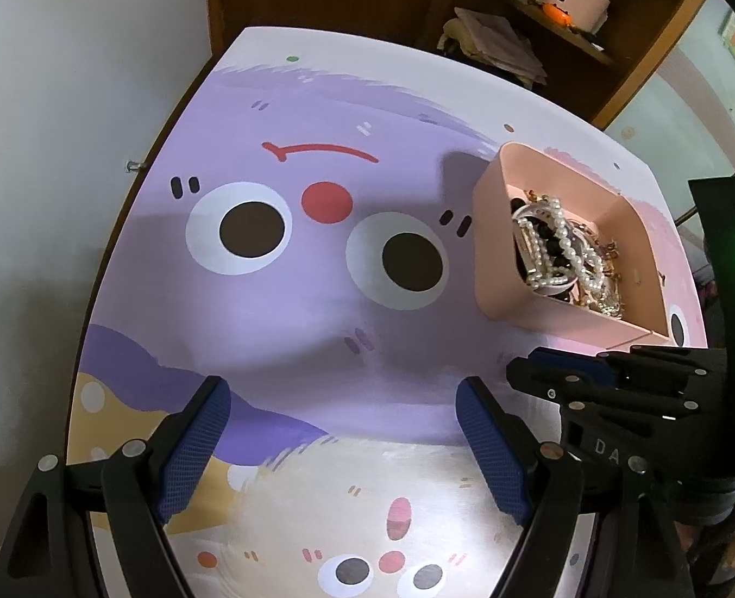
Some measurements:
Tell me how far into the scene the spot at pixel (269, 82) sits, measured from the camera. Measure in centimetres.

It's roughly 24.2 centimetres from the lens.

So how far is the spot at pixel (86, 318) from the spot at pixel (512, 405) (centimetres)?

About 95.6 centimetres.

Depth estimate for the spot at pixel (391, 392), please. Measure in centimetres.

Around 17.5 centimetres.

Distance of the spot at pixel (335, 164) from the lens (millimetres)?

I'd estimate 221 millimetres.

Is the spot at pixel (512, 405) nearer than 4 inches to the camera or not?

No.

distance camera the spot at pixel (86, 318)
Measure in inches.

The spot at pixel (86, 318) sits about 25.9 inches away.

